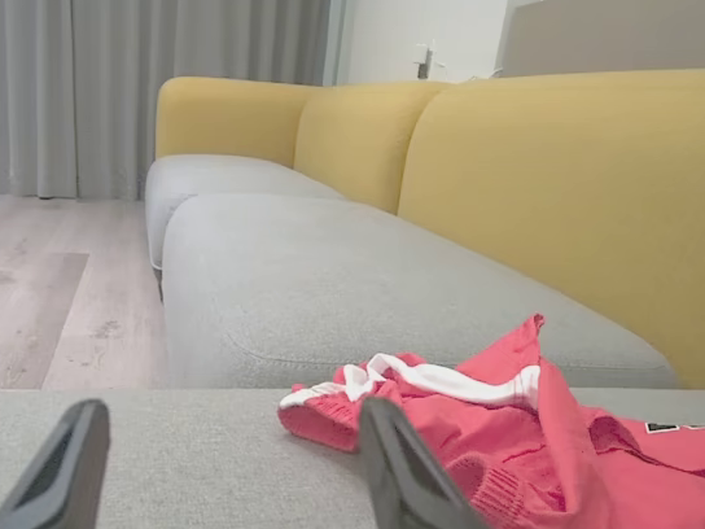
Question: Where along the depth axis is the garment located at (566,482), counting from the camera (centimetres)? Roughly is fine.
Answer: 28

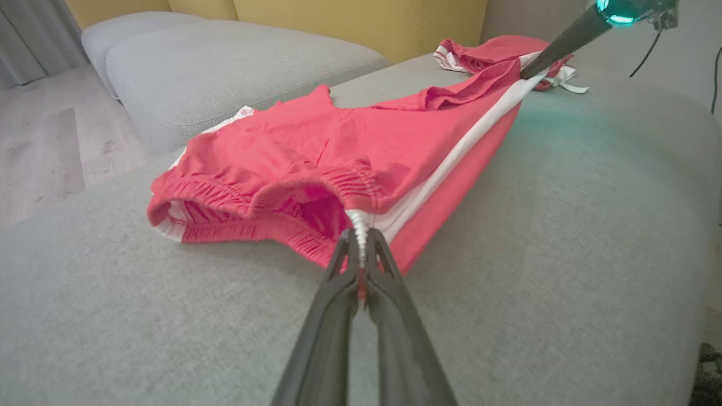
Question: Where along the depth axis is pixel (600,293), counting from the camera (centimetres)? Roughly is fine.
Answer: 17

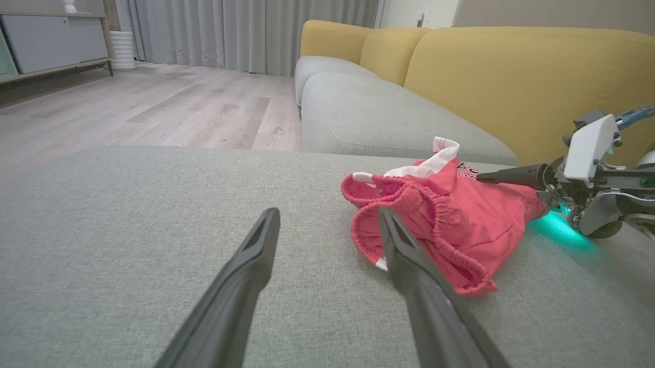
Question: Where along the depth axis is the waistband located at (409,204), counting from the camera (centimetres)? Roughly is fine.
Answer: 18

